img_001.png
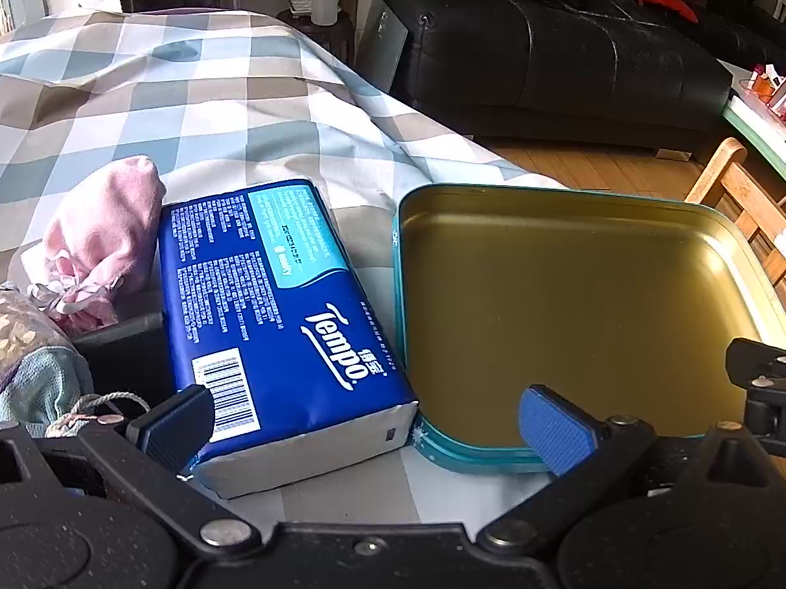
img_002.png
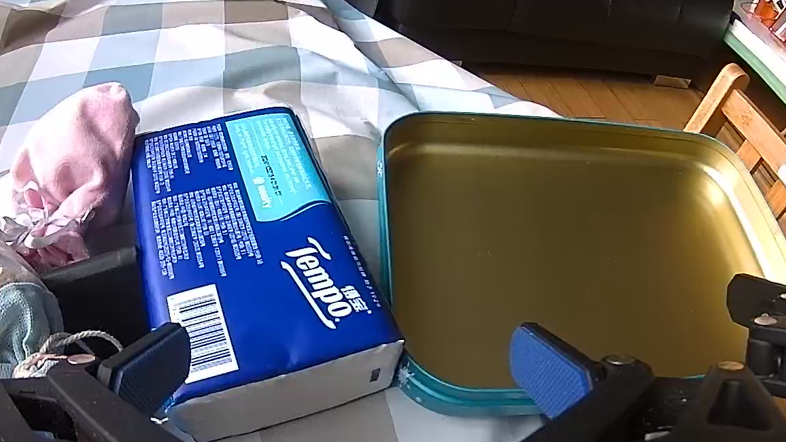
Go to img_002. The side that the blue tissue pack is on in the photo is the left.
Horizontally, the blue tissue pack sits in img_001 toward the left.
